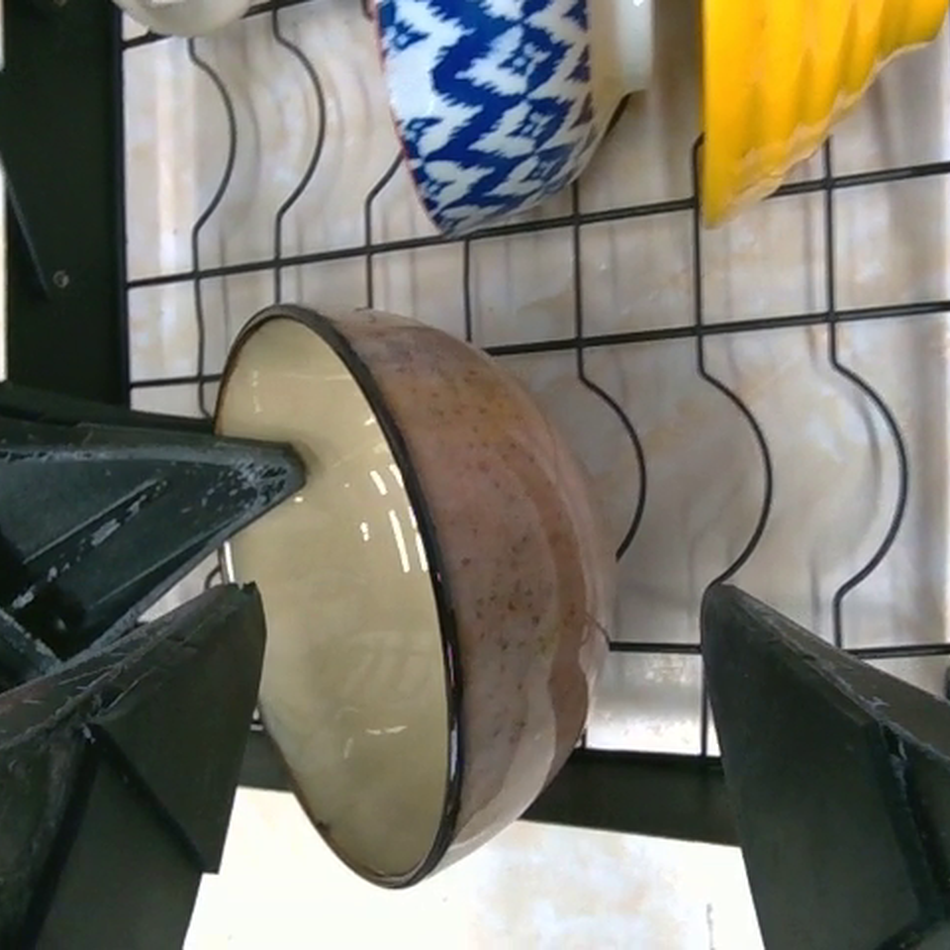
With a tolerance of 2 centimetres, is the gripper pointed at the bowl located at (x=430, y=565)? Yes
